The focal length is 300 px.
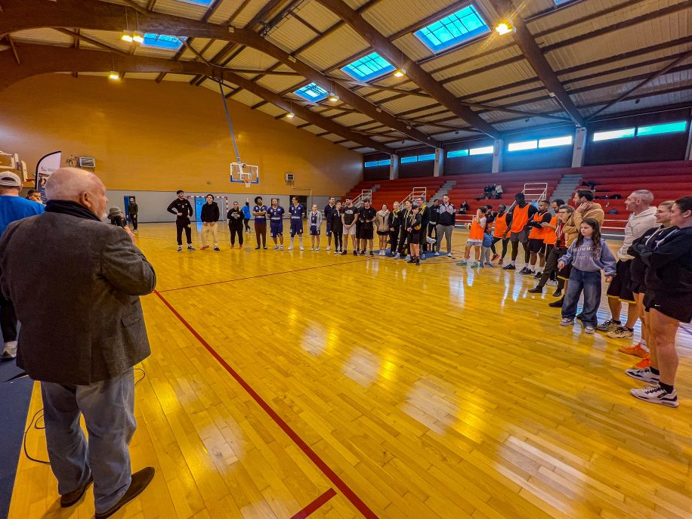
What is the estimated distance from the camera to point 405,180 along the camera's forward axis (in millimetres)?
24211

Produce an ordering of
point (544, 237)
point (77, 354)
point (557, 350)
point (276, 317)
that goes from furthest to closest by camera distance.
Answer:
1. point (544, 237)
2. point (276, 317)
3. point (557, 350)
4. point (77, 354)

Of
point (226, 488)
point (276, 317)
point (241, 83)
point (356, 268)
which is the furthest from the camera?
point (241, 83)

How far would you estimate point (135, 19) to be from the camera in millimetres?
9223

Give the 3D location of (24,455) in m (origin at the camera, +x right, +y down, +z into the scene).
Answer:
(-1.89, 1.15, 1.73)

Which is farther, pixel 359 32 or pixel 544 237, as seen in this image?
pixel 359 32

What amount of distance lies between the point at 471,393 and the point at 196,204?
19768mm

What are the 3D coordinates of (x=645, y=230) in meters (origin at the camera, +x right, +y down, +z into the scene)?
(2.98, -0.29, 3.09)

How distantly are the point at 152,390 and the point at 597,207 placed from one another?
5258mm

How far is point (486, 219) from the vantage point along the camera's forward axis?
6.82 metres

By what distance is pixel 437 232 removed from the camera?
8808 millimetres

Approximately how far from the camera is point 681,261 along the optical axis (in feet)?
7.19

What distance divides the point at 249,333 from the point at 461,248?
842cm

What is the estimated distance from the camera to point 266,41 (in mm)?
11997

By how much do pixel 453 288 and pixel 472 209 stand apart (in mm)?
13629

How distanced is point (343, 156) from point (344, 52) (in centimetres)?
1441

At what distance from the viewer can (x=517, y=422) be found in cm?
211

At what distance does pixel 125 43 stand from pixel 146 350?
1602 cm

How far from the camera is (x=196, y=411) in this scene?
2150 mm

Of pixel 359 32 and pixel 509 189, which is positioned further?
pixel 509 189

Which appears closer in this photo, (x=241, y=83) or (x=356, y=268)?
(x=356, y=268)

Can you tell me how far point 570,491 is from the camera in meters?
1.63

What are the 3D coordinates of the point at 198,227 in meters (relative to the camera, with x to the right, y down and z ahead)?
(-8.42, -1.83, 16.76)
